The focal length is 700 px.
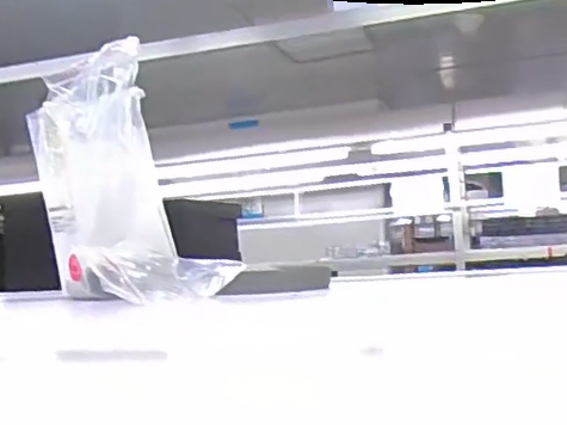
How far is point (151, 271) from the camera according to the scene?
638 mm

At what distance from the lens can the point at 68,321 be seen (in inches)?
24.40

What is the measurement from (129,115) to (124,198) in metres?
0.078

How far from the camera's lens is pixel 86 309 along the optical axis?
614 mm

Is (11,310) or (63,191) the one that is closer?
(63,191)

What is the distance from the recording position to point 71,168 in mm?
620

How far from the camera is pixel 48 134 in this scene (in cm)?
64.4

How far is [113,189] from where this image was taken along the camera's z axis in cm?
62.8

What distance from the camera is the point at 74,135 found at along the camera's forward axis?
60.4 cm

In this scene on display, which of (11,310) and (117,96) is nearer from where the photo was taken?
(117,96)

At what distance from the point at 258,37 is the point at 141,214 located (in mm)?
548

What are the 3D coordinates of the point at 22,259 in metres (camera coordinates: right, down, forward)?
(-0.508, 0.092, 1.346)

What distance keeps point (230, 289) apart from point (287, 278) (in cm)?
5.7

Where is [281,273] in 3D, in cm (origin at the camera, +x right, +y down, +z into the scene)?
(-0.2, 5.4, 61.9)

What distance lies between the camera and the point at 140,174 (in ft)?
2.171

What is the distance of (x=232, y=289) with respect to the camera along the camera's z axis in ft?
1.935

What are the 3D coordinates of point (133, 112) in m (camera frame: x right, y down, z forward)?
(-0.140, -0.093, 0.648)

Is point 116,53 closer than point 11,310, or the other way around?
point 116,53

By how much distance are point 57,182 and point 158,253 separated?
0.378 feet

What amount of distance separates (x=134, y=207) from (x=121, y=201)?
0.020 meters

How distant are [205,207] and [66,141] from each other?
7.589 feet
